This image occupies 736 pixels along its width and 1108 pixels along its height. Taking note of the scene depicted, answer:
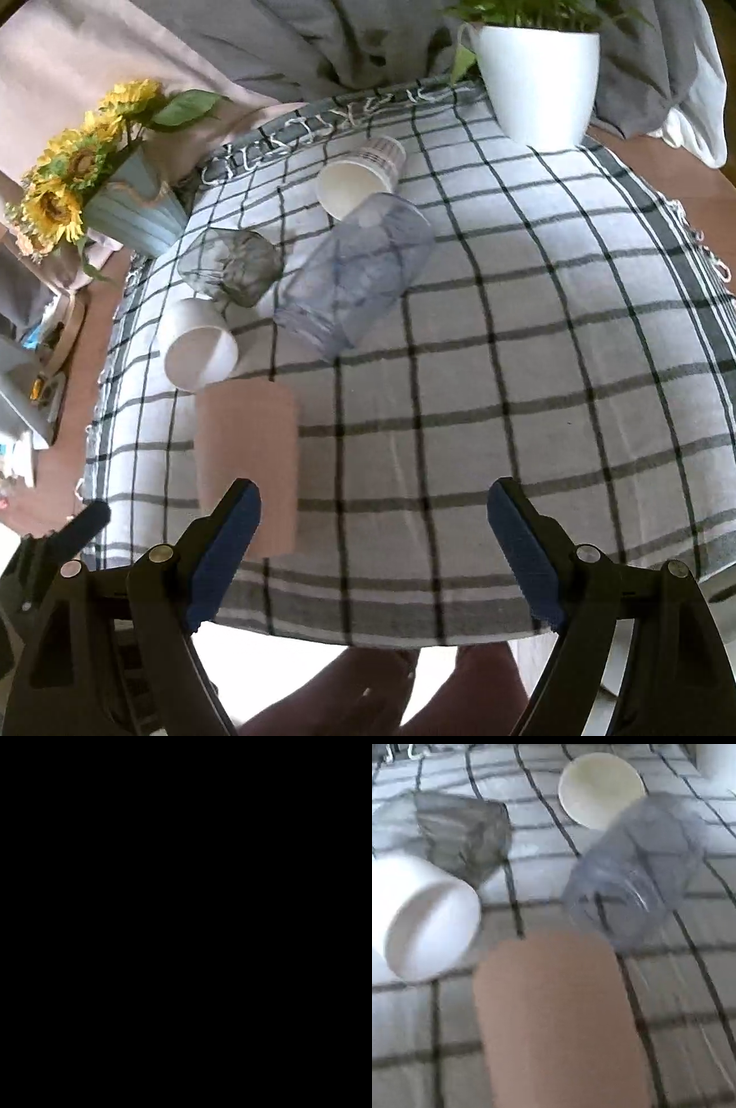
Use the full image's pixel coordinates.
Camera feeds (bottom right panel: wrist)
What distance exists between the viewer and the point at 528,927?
0.267 metres

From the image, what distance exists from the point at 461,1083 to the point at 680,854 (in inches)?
7.66

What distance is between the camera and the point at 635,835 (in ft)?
0.780

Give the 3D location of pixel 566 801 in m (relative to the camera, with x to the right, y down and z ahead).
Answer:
(0.012, -0.113, 0.339)

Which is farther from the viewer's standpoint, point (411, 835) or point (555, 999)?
point (411, 835)

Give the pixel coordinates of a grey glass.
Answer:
(444,831)

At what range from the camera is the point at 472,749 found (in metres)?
0.479

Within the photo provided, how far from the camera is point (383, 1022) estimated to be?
8.48 inches

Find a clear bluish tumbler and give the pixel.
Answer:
(634, 872)

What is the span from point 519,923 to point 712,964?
0.445 ft

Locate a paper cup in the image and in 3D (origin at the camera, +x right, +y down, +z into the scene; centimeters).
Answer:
(602, 789), at (4.3, -12.1, 32.6)

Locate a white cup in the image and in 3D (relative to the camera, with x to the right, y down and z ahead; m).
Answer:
(416, 916), at (-0.078, -0.008, 0.213)

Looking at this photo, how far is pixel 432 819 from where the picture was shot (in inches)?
10.45

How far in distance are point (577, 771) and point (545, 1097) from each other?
0.270 m

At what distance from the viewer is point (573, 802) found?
33.8 cm

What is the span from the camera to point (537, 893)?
28.9cm

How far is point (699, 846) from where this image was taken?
265 millimetres

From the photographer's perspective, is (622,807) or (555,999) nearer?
(555,999)

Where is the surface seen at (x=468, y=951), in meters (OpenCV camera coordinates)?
(-0.056, 0.016, 0.252)

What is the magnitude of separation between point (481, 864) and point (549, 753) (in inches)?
10.30

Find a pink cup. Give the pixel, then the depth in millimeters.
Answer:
(565, 1059), 146 millimeters

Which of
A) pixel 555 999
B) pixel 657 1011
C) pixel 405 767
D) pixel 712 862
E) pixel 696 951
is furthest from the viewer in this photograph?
pixel 405 767
